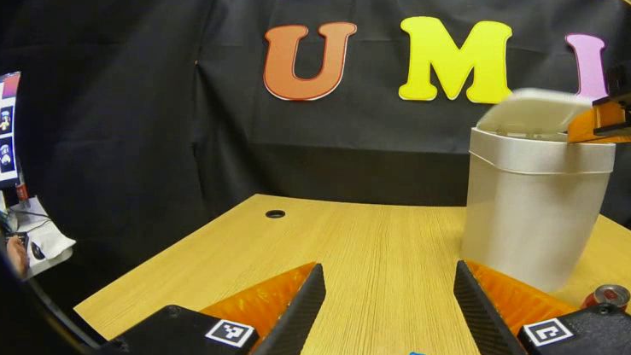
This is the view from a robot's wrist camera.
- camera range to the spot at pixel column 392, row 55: 0.671 metres
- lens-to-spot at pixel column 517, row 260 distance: 0.262 metres
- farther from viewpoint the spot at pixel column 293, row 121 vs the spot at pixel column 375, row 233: The spot at pixel column 293, row 121
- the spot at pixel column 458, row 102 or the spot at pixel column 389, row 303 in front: The spot at pixel column 389, row 303
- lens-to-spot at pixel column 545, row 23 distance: 0.485 metres
